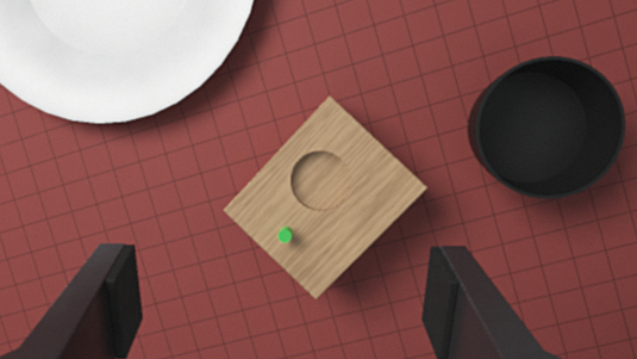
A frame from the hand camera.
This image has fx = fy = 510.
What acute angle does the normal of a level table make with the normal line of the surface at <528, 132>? 0 degrees
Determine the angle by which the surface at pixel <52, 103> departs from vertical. 74 degrees
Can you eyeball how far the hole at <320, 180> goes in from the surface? 6mm
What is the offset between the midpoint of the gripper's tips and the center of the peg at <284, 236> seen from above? 30mm
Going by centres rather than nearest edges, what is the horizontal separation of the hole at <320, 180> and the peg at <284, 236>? 35mm
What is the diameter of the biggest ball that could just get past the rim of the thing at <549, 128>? 73mm
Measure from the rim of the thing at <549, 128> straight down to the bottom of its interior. 34mm
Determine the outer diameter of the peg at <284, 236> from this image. 7mm
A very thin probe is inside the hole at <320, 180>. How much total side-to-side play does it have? 34mm
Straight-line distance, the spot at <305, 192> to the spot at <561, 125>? 159mm
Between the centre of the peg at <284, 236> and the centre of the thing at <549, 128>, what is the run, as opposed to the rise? 154mm
